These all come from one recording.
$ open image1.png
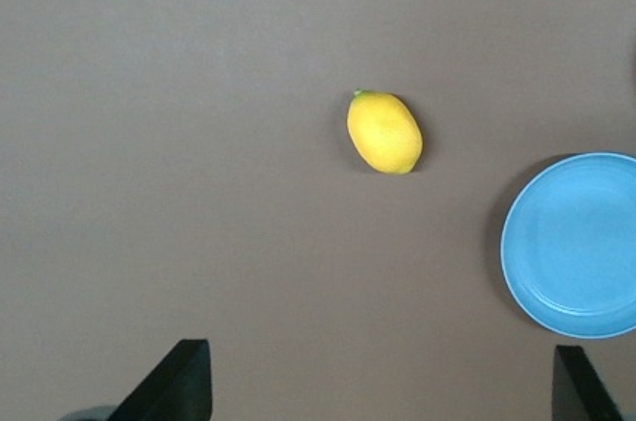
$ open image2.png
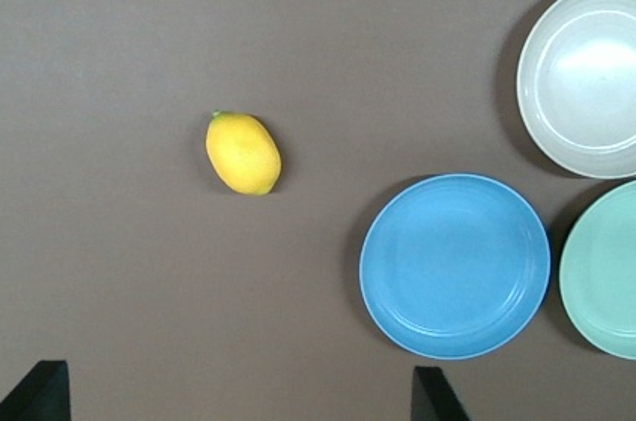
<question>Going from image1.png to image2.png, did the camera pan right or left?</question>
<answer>right</answer>
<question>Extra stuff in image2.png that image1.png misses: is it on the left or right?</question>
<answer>right</answer>
